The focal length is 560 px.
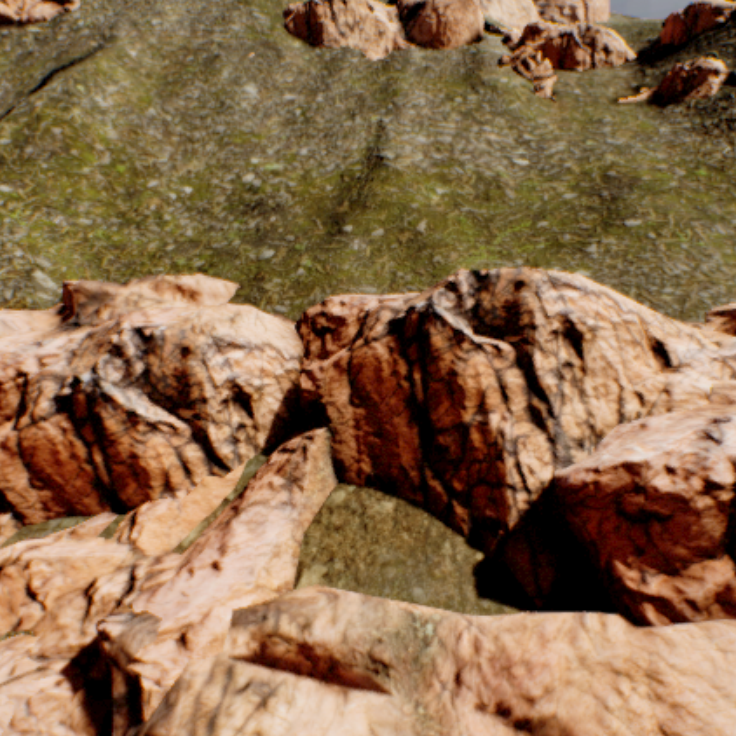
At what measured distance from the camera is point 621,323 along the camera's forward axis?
82.4 feet

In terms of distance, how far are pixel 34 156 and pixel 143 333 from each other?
121 ft

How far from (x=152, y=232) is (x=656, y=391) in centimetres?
4210

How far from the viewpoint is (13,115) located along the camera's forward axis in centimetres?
5820

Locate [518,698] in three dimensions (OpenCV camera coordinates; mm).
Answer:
(4611, 10085, 15848)

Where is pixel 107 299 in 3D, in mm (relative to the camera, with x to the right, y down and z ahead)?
(-17188, -4344, 38612)

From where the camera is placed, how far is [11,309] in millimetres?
40622

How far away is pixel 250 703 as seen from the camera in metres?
16.3

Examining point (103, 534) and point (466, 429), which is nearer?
point (466, 429)

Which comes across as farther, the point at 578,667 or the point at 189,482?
the point at 189,482

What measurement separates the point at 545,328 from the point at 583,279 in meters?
3.92

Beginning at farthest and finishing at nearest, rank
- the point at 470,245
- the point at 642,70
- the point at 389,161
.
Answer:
the point at 642,70 → the point at 389,161 → the point at 470,245

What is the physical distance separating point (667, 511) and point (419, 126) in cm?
4851

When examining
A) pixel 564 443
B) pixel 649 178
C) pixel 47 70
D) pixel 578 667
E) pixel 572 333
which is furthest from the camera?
pixel 47 70

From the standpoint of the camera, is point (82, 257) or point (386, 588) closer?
point (386, 588)

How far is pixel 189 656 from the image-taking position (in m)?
17.5

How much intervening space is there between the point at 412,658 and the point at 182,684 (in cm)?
730

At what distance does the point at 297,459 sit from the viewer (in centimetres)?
2535

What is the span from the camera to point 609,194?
4396 centimetres

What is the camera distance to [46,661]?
20147mm

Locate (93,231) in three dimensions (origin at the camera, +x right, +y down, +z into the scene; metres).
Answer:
(-22.61, -11.03, 48.86)

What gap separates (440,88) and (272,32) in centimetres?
2722

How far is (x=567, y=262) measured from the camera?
123 ft
